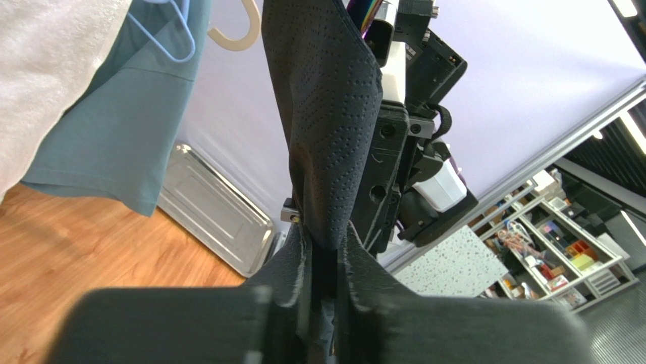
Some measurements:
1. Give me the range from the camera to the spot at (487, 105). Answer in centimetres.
77.4 cm.
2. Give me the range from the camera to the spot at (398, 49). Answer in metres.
0.175 m.
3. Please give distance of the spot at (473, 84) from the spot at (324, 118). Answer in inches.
30.3 in.
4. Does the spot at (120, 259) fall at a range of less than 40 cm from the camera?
No.
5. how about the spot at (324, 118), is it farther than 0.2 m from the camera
No.
